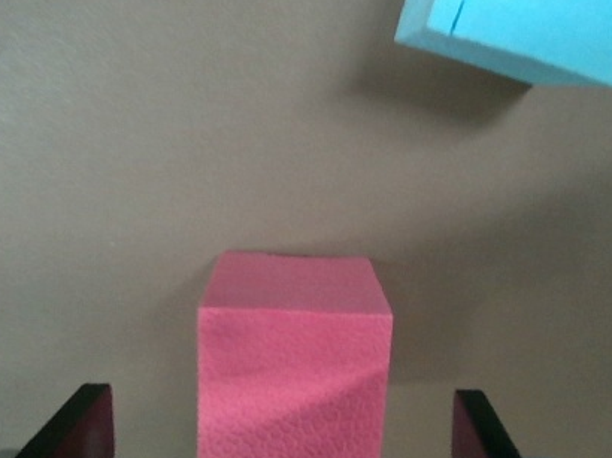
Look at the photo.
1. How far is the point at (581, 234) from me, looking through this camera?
0.235 m.
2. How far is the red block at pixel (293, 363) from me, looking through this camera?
0.184 m.
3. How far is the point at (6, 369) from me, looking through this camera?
0.247 m.
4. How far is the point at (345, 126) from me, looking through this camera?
0.222 m.
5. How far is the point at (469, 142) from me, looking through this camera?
0.225 m.
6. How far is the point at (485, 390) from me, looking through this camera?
0.254 m.
